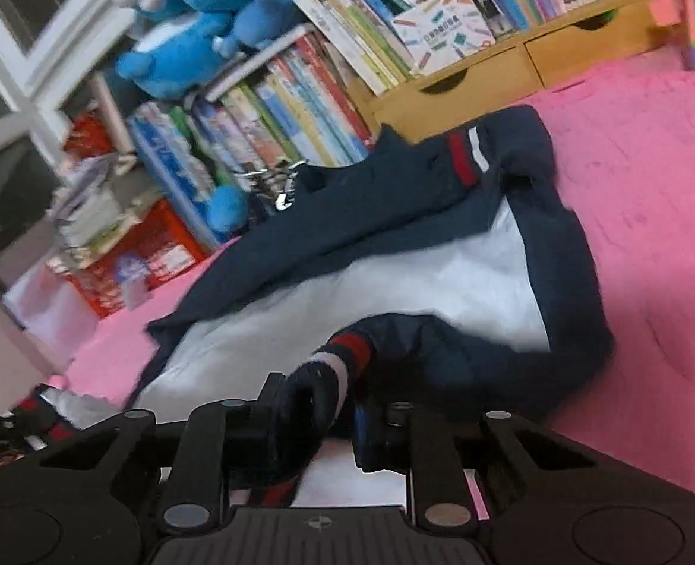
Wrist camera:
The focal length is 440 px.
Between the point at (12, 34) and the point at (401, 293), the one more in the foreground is the point at (401, 293).
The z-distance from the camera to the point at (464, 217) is 36.2 cm.
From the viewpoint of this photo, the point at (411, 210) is 39.9 cm away.
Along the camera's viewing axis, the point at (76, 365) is 75.6 cm out.
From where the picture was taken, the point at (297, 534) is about 5.3 cm away.
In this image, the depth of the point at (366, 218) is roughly 42.4 cm.
